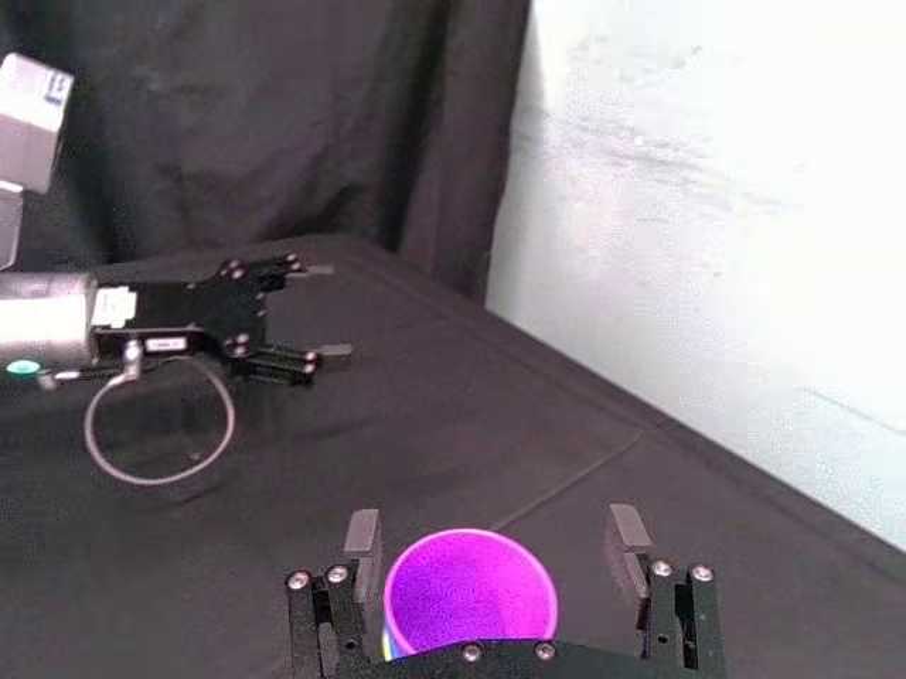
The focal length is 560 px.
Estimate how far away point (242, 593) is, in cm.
31.6
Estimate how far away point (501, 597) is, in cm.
24.0
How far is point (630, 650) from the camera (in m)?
0.303
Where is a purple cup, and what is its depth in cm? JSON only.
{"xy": [467, 583], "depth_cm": 24.5}
